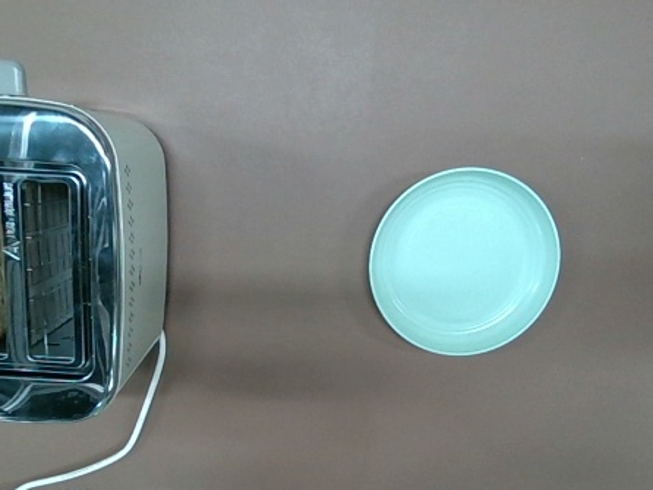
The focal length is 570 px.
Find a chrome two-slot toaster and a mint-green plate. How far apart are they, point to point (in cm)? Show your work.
Chrome two-slot toaster: pixel (75, 176), depth ≈ 40.7 cm
Mint-green plate: pixel (464, 256), depth ≈ 60.3 cm
Gap in the image plane ≈ 34.1 cm
Depth gap = 60.3 - 40.7 = 19.6 cm
Distance = √(gap in the image plane² + depth gap²) = √(34.1² + 19.6²) = 39.3 cm
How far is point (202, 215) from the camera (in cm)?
59.8
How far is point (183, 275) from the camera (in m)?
0.612
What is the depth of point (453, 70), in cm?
56.5
